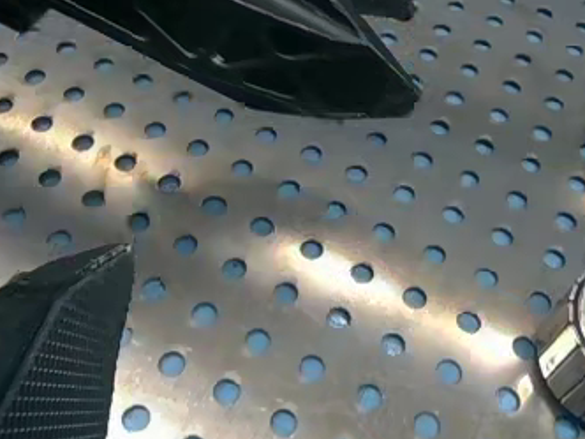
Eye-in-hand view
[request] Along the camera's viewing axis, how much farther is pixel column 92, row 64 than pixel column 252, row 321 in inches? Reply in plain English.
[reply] 1.7 inches behind.
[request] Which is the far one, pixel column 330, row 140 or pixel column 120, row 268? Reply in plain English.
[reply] pixel column 330, row 140
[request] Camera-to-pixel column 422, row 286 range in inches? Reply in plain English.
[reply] About 7.7 inches from the camera.
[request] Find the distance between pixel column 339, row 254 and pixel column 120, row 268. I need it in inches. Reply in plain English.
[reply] roughly 4.2 inches
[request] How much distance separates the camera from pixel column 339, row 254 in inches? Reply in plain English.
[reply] Looks like 7.8 inches.
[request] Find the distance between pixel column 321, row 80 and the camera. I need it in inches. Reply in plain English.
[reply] It's about 5.0 inches away.
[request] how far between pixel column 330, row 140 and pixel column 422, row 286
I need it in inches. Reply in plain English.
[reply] Roughly 2.2 inches.
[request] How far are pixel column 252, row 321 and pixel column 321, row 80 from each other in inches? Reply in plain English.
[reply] About 3.0 inches apart.
